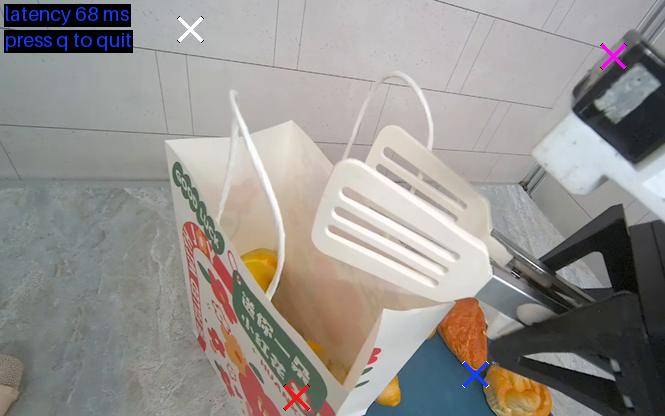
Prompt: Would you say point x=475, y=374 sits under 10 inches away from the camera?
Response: no

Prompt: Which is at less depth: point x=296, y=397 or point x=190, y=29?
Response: point x=296, y=397

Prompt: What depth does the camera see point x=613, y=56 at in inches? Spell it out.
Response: four inches

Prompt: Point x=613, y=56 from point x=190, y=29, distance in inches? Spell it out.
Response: twenty inches

